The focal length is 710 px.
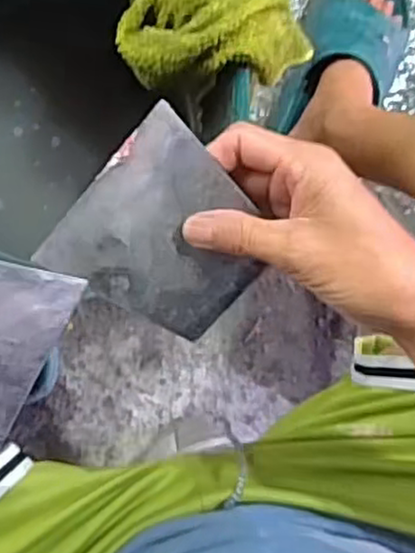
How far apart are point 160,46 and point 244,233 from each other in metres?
0.211

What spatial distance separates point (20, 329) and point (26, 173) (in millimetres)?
398

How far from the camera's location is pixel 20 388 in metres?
0.322

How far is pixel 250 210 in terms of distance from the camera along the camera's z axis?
1.183 feet

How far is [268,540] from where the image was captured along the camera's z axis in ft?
1.352

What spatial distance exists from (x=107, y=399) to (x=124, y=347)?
0.063m

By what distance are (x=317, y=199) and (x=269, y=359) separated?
512mm

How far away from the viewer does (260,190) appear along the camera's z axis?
1.192ft

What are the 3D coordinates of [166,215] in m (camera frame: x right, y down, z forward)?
(-0.021, -0.032, 0.360)

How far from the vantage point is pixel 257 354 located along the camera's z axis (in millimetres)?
825

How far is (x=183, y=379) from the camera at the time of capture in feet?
2.675

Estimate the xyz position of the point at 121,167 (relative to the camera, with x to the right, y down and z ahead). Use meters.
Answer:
(-0.043, -0.055, 0.348)

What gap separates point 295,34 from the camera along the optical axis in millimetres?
517

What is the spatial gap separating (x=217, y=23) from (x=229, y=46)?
0.018 m

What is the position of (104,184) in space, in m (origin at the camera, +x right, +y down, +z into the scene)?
(-0.053, -0.047, 0.352)

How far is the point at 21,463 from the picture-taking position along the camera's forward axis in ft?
1.730

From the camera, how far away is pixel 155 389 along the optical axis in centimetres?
81.2

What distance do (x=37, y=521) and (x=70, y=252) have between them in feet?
0.714
